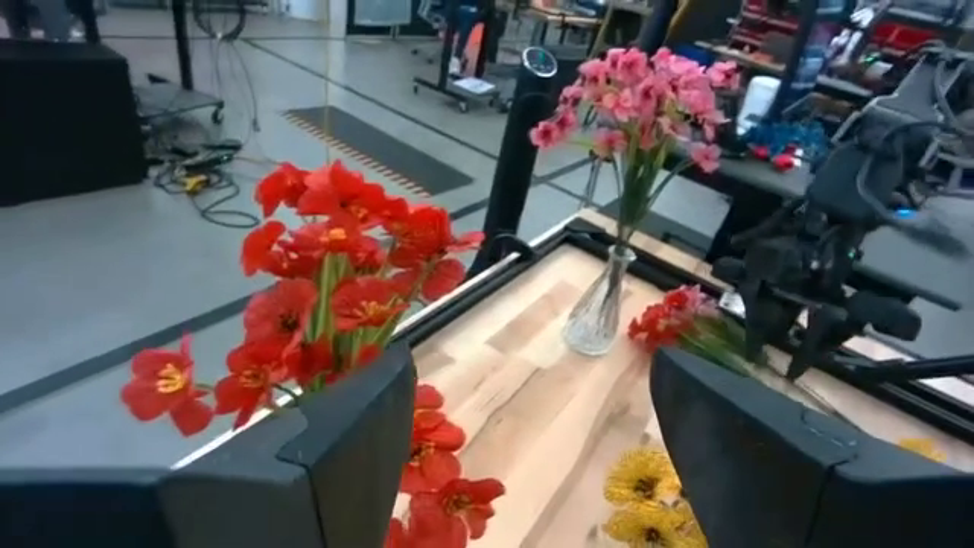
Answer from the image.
[request] From the wrist camera view, is the red flowers at (337, 289) on the gripper's left side? Yes or no?
[reply] yes
[request] Tell me the along-axis distance from the gripper's tips to the red flowers at (337, 289).
[reply] 10.9 centimeters
